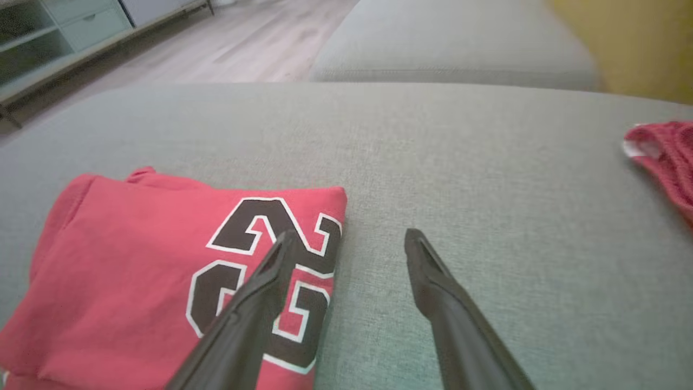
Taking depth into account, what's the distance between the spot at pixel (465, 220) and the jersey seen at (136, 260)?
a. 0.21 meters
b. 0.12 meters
a
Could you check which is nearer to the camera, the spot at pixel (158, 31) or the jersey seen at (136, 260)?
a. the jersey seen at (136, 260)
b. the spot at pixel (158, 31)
a
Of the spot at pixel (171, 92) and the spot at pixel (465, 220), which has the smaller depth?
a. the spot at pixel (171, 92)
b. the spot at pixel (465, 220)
b
